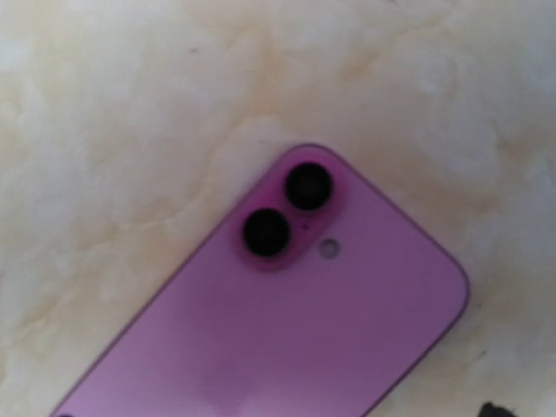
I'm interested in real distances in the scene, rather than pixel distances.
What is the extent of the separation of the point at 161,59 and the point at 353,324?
0.359 feet

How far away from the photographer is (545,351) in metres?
0.120

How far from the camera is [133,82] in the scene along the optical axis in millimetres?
150

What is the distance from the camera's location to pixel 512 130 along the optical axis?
0.128 meters

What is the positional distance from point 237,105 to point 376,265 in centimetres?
6.7

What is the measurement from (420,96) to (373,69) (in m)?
0.017

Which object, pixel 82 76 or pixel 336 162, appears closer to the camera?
pixel 336 162

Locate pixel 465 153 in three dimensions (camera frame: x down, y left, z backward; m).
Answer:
(-0.017, -0.059, -0.130)

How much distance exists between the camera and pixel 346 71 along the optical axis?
0.139 m

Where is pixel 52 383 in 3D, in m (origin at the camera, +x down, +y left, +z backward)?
(0.063, 0.080, -0.144)

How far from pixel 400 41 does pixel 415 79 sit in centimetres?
1.4

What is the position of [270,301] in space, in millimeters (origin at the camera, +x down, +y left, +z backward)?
(28, 1, -131)

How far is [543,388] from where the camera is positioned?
0.119 meters

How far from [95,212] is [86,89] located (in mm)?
46

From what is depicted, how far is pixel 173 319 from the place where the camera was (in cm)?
13.7

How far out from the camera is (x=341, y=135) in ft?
0.449

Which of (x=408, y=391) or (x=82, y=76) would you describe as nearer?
(x=408, y=391)

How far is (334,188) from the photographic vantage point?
0.132 m

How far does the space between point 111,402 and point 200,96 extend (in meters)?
0.107

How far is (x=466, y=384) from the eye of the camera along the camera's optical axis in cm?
12.3

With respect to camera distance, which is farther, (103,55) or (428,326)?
(103,55)
